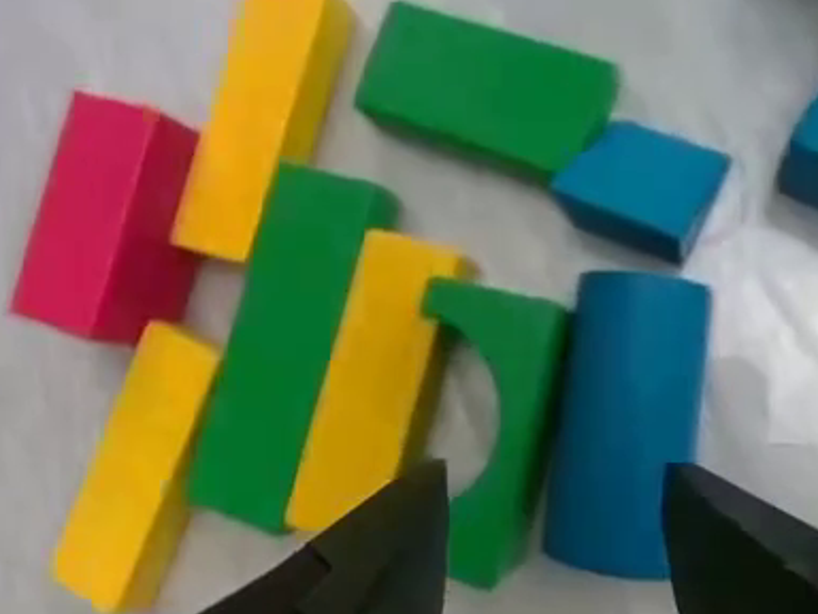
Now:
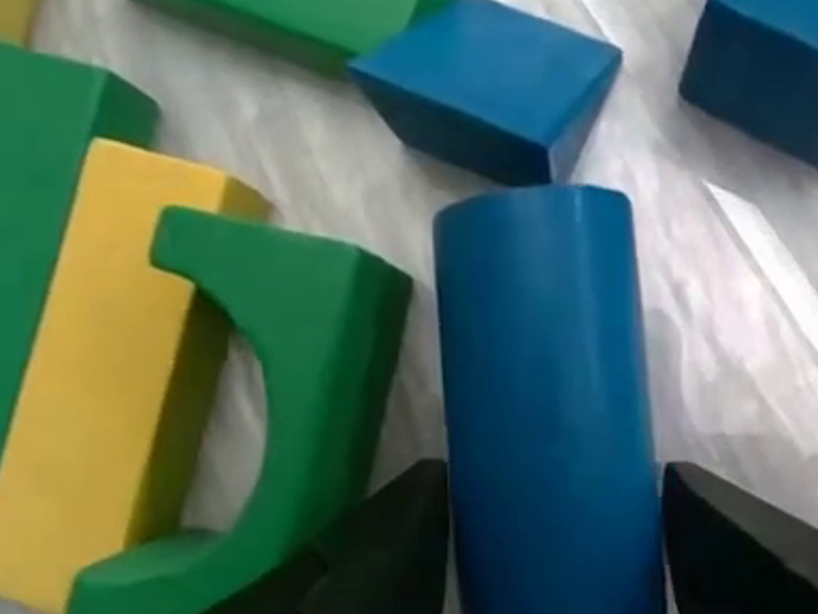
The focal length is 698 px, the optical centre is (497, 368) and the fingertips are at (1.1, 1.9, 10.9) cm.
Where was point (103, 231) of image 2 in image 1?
[375, 291]
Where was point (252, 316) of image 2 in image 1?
[490, 350]
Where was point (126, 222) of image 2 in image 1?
[391, 285]
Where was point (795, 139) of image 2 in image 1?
out of view
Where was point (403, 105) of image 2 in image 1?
[580, 208]
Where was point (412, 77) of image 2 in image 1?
[588, 191]
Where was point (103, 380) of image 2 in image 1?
[375, 390]
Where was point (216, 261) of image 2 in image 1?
[463, 313]
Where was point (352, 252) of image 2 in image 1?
[553, 307]
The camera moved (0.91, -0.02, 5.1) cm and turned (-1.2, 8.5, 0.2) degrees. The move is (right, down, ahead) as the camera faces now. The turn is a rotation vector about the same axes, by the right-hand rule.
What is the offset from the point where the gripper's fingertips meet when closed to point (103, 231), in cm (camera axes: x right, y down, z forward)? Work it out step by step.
Same point in image 1: (375, 291)
Lens distortion: small
Corrected for the turn = (375, 291) rotated by (1.2, -8.5, -0.2) degrees = (264, 274)
Disparity in x = 264 - 103 = 161 px
Pixels from centre = 264 - 497 = -233 px
Depth = (focal length * move right - pixels from centre * move ahead) / disparity = (698 * 0.91 - (-233) * 5.1) / 161 = (635.18 - (-1188.3)) / 161 = 1823.48 / 161 = 11.3 cm
Right of the camera = (x - centre x) * depth / focal length = (103 - 497) * 11.3 / 698 = -6.4 cm
Down from the camera = (y - centre y) * depth / focal length = (231 - 368) * 11.3 / 698 = -2.2 cm
From the fingertips = (right, down, depth) - fingertips = (-6.4, -2.2, 11.3) - (1.1, 1.9, 10.9) = (-7.5, -4.1, 0.4) cm
Would closing now pinch that exact spot? no
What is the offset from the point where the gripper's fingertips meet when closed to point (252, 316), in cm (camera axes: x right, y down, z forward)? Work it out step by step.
Same point in image 1: (490, 350)
Lens distortion: small
Corrected for the turn = (490, 350) rotated by (1.2, -8.5, -0.2) degrees = (385, 335)
Disparity in x = 385 - 252 = 133 px
Pixels from centre = 385 - 497 = -112 px
Depth = (focal length * move right - pixels from centre * move ahead) / disparity = (698 * 0.91 - (-112) * 5.1) / 133 = (635.18 - (-571.2)) / 133 = 1206.38 / 133 = 9.1 cm
Right of the camera = (x - centre x) * depth / focal length = (252 - 497) * 9.1 / 698 = -3.2 cm
Down from the camera = (y - centre y) * depth / focal length = (316 - 368) * 9.1 / 698 = -0.7 cm
From the fingertips = (right, down, depth) - fingertips = (-3.2, -0.7, 9.1) - (1.1, 1.9, 10.9) = (-4.3, -2.6, -1.8) cm
Would closing now pinch that exact spot? no
